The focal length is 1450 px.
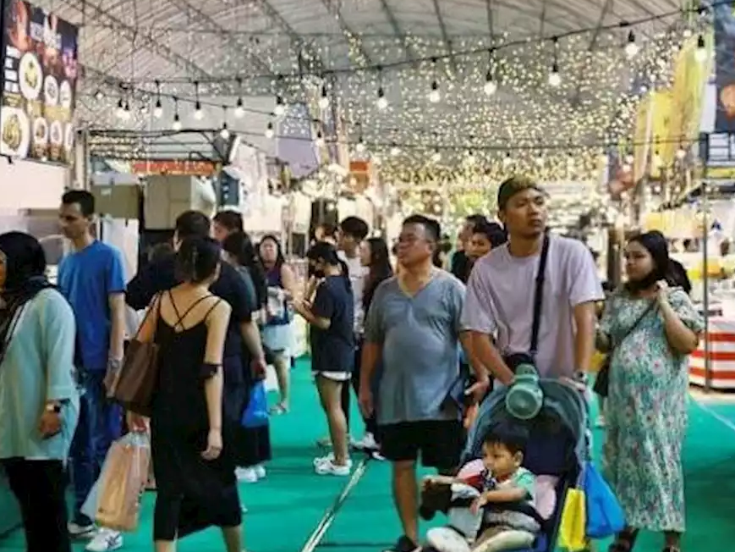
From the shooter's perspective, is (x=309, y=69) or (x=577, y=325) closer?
(x=577, y=325)

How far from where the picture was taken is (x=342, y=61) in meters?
43.7

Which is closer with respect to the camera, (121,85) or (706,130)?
(706,130)

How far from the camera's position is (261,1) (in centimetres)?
3460

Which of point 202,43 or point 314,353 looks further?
point 202,43

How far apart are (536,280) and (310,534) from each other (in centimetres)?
229

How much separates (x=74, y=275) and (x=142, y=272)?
538mm

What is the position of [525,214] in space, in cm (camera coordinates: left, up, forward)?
(-54, 21, 495)

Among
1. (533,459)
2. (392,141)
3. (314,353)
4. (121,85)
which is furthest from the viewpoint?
(392,141)

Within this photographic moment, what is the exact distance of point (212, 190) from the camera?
15.4 meters

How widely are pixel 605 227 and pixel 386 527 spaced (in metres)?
29.7

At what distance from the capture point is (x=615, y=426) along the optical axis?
6.01m

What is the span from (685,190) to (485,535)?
44.2ft

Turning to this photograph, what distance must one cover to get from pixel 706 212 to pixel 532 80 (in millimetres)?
26572

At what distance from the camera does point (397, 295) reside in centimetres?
605

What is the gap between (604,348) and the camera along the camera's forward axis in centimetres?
607

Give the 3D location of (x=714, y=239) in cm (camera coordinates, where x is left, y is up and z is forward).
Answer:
(-465, 49, 1930)

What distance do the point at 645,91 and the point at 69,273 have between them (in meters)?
19.8

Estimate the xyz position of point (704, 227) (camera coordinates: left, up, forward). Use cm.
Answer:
(-325, 47, 1384)

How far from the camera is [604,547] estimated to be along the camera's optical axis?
21.2 ft

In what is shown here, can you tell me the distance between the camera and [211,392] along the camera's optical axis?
521cm

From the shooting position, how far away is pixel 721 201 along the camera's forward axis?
761 inches

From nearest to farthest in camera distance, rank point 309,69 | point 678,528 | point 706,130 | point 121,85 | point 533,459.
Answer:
point 533,459, point 678,528, point 706,130, point 121,85, point 309,69
